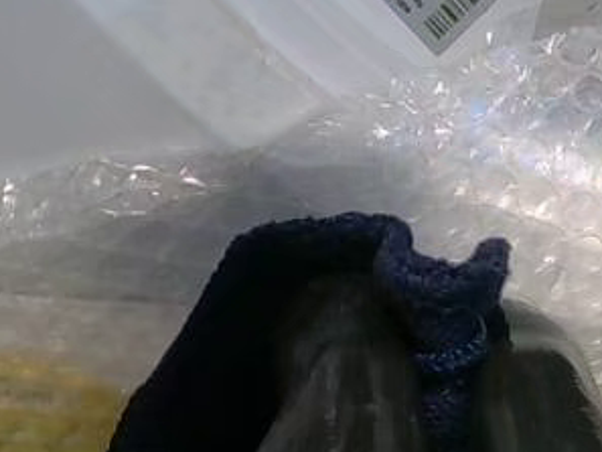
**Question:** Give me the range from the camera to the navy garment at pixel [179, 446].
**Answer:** about 11.0 cm

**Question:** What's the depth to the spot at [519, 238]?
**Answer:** about 18.0 cm

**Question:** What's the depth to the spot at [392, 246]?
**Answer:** about 8.2 cm

